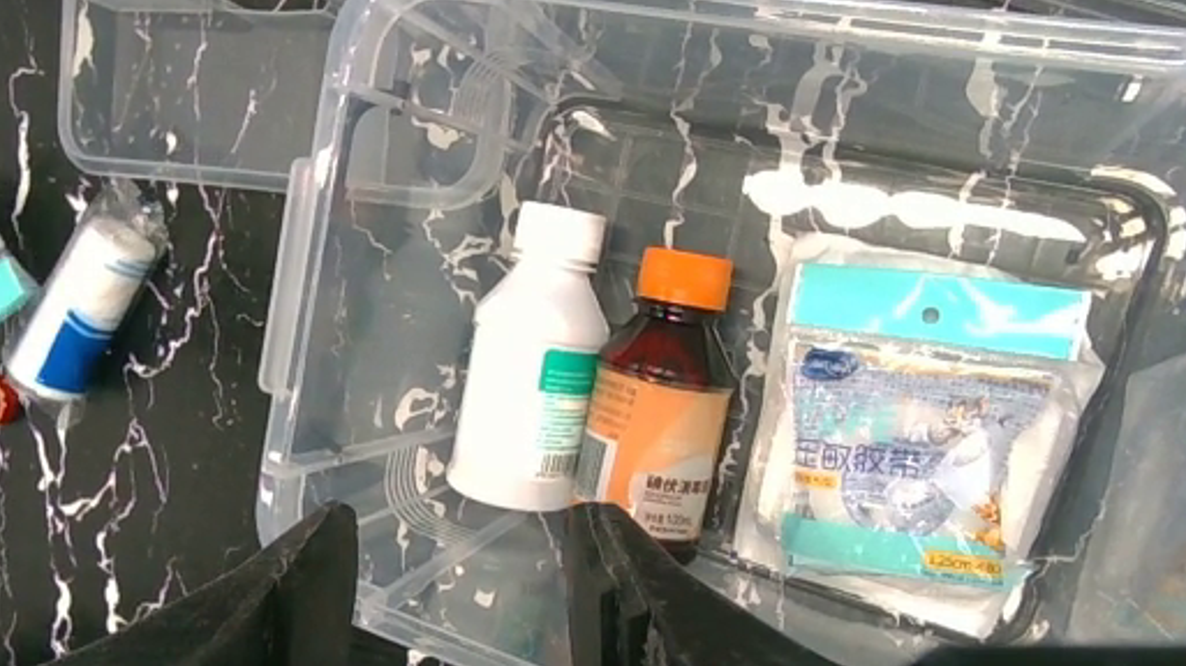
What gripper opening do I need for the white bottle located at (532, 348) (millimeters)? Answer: approximately 41 millimeters
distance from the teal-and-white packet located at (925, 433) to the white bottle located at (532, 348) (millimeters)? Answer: approximately 120 millimeters
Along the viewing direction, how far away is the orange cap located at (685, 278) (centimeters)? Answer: approximately 27.7 centimeters
